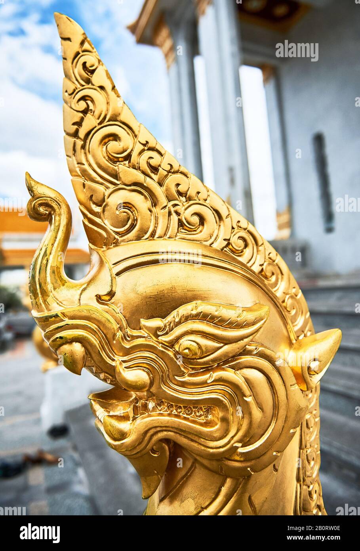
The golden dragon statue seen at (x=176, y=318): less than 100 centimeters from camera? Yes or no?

yes

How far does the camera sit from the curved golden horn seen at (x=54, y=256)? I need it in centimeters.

Maybe 69.1 centimeters.

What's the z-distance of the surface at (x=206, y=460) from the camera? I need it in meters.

Its depth is about 0.684 meters.

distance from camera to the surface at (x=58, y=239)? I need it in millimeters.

The surface at (x=58, y=239) sits about 705 millimeters away.

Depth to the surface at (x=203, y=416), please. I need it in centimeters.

I'd say 68.2 centimeters.

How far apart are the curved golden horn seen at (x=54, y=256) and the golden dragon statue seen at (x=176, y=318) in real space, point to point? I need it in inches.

Around 9.7 inches, point to point.

